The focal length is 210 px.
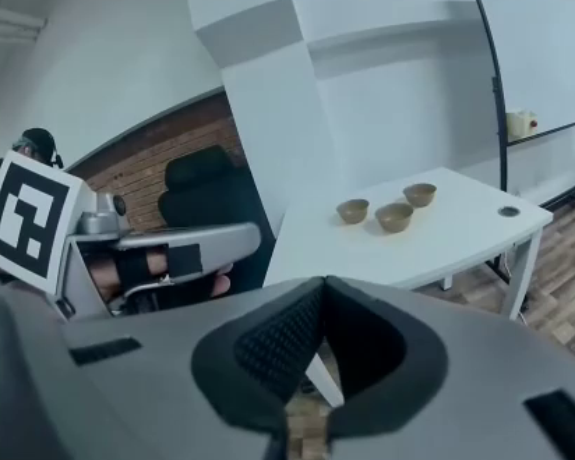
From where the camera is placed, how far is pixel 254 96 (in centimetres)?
79.3

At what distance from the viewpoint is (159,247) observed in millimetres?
127

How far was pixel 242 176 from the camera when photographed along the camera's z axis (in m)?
1.053

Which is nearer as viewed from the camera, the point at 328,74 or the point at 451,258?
the point at 451,258

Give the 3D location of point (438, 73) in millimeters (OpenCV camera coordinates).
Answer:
(775, -778, 711)

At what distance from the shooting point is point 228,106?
1.003m

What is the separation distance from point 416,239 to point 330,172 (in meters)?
0.513

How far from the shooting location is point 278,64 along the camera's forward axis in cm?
71.1

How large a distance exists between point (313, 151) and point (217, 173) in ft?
1.683

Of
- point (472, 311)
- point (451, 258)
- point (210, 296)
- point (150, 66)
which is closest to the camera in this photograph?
point (472, 311)

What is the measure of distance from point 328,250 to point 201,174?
76.4cm

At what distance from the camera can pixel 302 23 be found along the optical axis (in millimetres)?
623

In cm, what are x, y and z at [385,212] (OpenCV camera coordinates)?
(29.1, -4.3, 58.7)

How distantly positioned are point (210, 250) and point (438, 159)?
48.69 inches

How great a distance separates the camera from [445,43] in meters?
0.621

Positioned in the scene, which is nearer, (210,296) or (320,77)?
(210,296)

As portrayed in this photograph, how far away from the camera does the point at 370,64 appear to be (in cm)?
77.1

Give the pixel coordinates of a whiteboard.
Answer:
(535, 52)

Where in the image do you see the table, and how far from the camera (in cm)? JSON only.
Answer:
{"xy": [464, 236], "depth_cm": 41.7}
